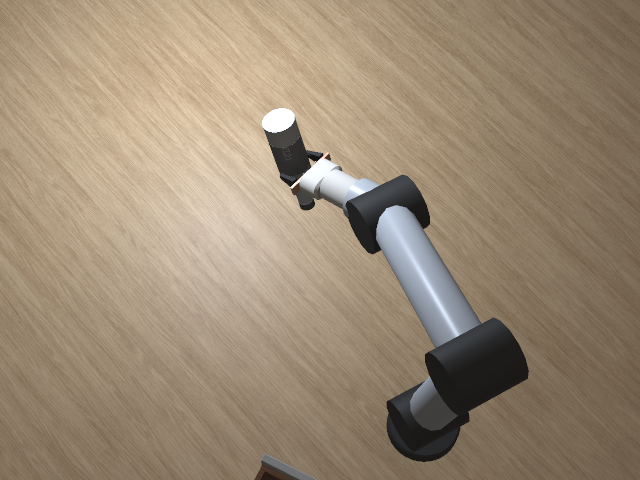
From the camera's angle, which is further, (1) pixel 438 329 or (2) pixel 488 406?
(2) pixel 488 406

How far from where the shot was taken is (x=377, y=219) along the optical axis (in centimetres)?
183.9

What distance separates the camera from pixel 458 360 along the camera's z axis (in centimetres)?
152.0

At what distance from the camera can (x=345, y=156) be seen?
2278 mm

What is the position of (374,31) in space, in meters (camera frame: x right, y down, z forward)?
(0.121, -0.464, 2.420)

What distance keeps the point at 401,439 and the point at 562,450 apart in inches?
11.90

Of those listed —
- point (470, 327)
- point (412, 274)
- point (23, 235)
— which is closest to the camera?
point (470, 327)

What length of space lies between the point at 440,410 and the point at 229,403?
481 millimetres

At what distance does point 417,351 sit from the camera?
2091 millimetres

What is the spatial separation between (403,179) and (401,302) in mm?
343

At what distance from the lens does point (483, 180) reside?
88.88 inches

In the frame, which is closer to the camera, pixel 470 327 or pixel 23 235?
pixel 470 327

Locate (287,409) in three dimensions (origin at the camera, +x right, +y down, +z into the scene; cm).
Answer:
(-6.1, 31.7, 203.7)

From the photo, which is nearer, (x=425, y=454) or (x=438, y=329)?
(x=438, y=329)

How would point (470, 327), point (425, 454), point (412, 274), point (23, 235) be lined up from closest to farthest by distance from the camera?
1. point (470, 327)
2. point (412, 274)
3. point (425, 454)
4. point (23, 235)

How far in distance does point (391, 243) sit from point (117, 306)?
627 millimetres

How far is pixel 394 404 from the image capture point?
1.903m

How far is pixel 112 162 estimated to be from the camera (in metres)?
2.265

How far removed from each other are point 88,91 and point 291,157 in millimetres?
605

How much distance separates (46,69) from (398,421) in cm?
109.8

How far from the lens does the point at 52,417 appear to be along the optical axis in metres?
2.024

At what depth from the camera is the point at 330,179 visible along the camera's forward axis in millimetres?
1939

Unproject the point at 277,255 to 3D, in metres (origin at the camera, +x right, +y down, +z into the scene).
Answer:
(-0.085, 0.031, 2.176)
